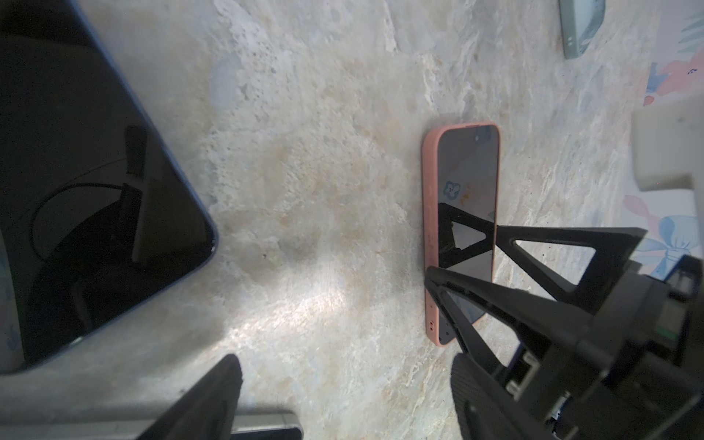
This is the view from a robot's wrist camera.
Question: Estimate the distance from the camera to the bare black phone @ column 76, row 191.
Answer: approximately 7.2 centimetres

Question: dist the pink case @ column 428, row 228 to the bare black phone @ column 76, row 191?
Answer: approximately 16.2 centimetres

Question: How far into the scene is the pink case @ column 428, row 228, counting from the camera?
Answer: approximately 16.3 centimetres

